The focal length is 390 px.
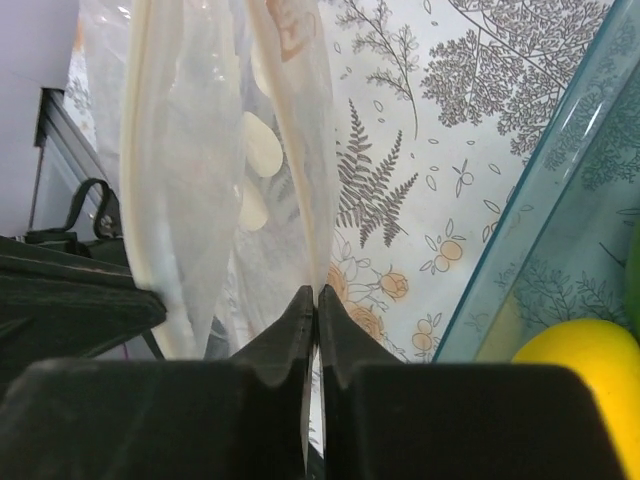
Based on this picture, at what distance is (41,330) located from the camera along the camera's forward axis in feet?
0.372

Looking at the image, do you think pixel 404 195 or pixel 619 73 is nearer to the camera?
pixel 619 73

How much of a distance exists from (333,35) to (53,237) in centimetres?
30.3

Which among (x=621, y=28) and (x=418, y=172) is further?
(x=418, y=172)

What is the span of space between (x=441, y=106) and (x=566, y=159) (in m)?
0.108

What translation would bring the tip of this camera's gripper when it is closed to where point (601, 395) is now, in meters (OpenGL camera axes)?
(0.110, -0.039, 0.000)

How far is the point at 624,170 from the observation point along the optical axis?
0.175m

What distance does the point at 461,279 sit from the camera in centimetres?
22.6

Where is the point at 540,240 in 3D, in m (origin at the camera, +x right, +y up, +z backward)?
(0.112, 0.002, -0.199)

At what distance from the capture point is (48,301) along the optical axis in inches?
4.27

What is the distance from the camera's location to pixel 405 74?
23.2 centimetres

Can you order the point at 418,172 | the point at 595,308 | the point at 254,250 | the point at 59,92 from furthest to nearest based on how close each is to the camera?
the point at 59,92 → the point at 254,250 → the point at 418,172 → the point at 595,308

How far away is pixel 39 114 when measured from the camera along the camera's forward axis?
1.884 feet

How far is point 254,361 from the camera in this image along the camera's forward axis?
79mm

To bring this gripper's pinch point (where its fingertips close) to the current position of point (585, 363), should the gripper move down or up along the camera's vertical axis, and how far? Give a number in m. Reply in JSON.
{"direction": "down", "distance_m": 0.028}

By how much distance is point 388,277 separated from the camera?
255mm

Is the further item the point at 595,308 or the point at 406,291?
the point at 406,291

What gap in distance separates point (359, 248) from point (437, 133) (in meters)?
0.088

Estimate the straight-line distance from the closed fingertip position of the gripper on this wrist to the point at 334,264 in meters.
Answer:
0.130

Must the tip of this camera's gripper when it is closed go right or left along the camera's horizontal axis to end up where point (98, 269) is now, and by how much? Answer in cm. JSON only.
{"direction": "left", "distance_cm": 6.8}

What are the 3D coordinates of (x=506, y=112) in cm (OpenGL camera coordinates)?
(9.6, 6.8, -20.1)

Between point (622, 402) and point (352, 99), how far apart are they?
0.211 m

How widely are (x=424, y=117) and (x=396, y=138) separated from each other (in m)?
0.021

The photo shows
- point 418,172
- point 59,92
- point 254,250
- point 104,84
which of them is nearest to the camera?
point 418,172

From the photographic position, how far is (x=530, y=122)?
0.641 ft

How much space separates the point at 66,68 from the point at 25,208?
0.249 meters

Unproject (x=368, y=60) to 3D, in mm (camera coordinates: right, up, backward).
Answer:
(30, 116, -246)
